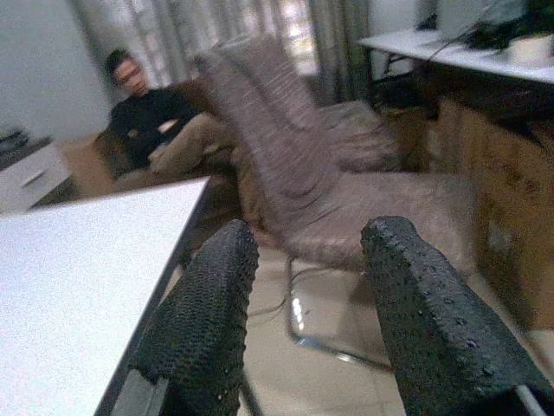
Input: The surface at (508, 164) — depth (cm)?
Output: about 93 cm
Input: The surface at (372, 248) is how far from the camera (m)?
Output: about 0.09 m
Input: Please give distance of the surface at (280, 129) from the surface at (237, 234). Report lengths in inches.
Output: about 35 in
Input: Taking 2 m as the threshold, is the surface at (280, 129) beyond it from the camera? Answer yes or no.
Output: no
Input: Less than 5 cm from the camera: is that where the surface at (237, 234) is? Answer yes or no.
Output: no
